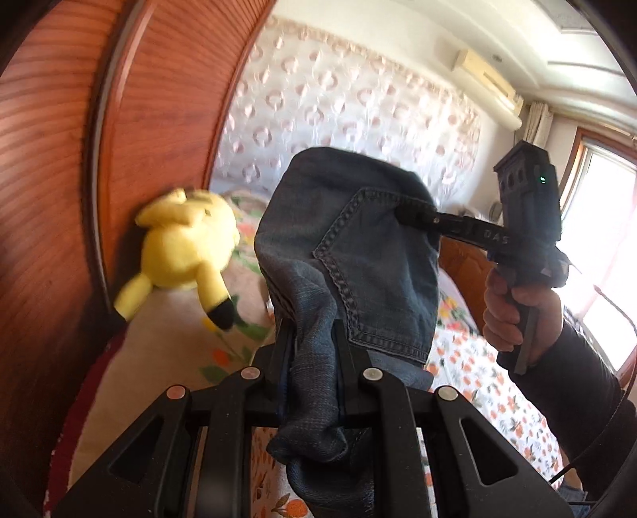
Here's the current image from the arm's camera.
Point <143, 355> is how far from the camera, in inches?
The depth is 15.3 in.

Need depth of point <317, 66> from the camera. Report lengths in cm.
Estimated at 136.6 cm.

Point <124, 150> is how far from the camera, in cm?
The depth is 35.8 cm.

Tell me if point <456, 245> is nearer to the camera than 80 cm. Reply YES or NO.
NO

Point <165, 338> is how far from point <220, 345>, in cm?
Straight line: 12.1 cm.

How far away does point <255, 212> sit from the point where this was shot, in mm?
Roughly 1087 mm from the viewpoint.

